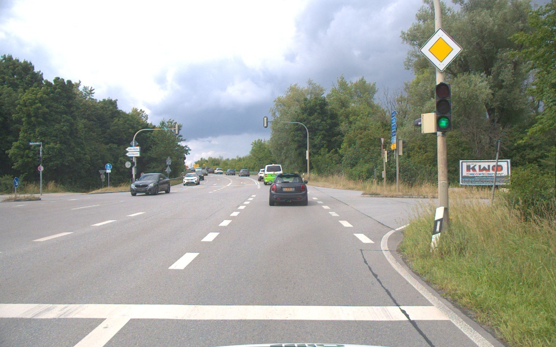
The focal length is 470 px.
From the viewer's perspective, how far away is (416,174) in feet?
129

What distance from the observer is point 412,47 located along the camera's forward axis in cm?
899

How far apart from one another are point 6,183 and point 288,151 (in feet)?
125

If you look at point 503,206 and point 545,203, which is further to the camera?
point 545,203

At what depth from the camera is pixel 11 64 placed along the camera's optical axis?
57.2m

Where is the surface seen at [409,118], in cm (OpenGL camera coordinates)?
(1247, 483, -4576)

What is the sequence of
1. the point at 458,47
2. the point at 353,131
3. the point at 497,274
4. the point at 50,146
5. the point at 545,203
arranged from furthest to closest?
the point at 353,131 > the point at 50,146 > the point at 545,203 > the point at 458,47 > the point at 497,274

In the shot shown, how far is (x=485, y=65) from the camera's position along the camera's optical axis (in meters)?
41.8

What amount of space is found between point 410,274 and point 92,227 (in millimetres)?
9254

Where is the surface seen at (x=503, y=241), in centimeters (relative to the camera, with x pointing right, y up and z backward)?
(392, -120, -830)

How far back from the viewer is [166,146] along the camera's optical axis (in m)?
76.4

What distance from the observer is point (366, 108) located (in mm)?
60874

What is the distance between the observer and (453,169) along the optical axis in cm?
3714

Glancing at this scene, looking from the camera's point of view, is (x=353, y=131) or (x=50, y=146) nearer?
(x=50, y=146)

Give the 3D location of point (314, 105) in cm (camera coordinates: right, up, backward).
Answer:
(425, 812, -6136)

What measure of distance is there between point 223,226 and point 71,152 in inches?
1539

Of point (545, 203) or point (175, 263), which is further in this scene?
point (545, 203)

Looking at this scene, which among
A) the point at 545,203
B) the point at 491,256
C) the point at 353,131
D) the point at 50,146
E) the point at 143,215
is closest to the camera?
the point at 491,256

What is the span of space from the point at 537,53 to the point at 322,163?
34.5 m

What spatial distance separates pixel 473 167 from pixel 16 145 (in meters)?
41.1

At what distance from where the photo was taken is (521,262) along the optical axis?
674 cm

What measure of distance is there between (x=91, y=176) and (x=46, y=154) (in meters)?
18.7

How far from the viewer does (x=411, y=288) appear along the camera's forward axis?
6353 mm
